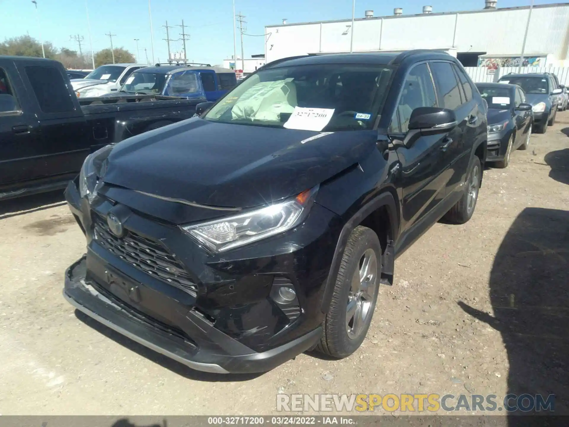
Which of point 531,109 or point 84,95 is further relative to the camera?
point 84,95

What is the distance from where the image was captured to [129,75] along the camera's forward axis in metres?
11.9

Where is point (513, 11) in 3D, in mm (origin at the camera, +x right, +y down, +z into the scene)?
(21558, -19044, 41219)

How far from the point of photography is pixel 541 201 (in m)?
6.22

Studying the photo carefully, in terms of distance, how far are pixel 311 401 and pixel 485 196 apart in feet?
16.6

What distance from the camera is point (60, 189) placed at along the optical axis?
612 centimetres

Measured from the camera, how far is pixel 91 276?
107 inches

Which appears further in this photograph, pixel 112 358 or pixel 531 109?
pixel 531 109

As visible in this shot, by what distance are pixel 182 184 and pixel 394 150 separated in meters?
1.48

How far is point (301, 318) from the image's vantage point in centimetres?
222

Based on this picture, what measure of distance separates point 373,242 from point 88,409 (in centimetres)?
192

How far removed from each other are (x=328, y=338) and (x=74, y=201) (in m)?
1.90

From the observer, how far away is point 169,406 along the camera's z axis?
2.46 meters

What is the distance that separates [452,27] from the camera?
147 feet

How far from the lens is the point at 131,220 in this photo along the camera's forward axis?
2.27 m

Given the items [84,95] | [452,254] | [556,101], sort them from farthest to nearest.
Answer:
[556,101], [84,95], [452,254]

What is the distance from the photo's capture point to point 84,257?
296 cm

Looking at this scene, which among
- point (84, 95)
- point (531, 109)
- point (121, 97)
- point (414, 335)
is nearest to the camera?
point (414, 335)

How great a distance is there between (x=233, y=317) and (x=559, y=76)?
37.2 metres

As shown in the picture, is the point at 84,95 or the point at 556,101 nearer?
the point at 84,95

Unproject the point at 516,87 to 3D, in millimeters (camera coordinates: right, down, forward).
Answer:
(5011, -2705, 9422)

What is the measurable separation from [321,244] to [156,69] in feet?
30.6

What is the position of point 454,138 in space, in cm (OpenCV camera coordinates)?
(156, -68, 402)
